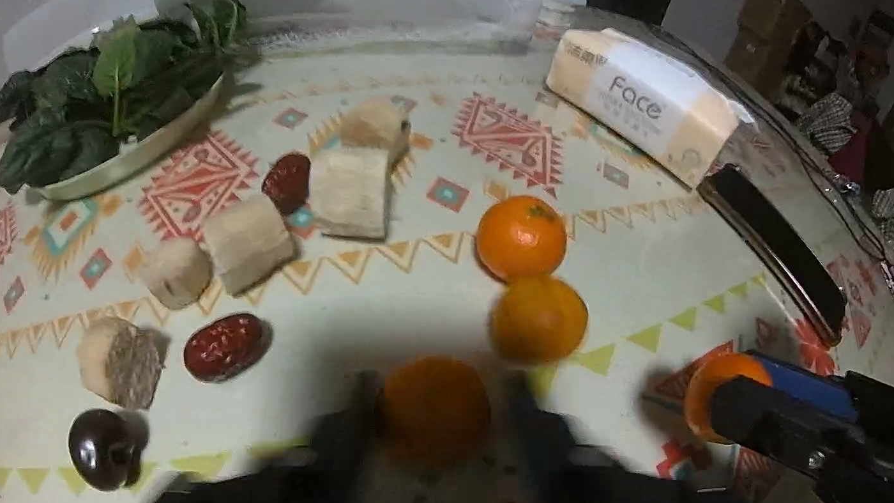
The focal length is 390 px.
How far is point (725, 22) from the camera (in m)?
1.45
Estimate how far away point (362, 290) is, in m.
0.15
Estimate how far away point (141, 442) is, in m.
0.10
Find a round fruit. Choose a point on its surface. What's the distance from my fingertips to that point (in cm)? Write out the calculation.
Where the fingertips would meet: pixel (442, 381), depth ≈ 13.1 cm
Round fruit: pixel (522, 236), depth ≈ 14.1 cm
Forward = object depth − fingertip depth = 14.1 − 13.1 = 1.0 cm
Right of the fingertips ≈ 2.9 cm
Down from the fingertips ≈ -5.0 cm
Distance = √(forward² + right² + down²) = √(1.0² + 2.9² + (-5.0)²) = 5.9 cm
